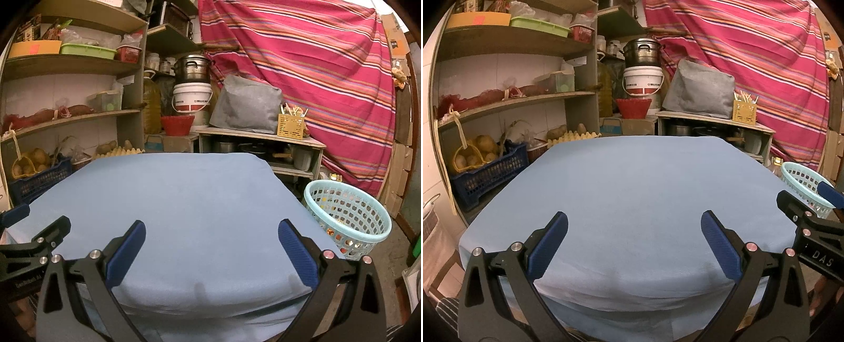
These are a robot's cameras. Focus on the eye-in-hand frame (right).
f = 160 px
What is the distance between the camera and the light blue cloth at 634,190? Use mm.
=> 311 mm
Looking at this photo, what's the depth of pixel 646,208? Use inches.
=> 10.2 in
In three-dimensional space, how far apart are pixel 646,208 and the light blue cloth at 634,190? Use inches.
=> 2.5 in
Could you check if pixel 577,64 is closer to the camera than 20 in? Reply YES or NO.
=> NO
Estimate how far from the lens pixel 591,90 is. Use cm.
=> 86.2 cm
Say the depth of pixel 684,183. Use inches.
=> 12.7 in
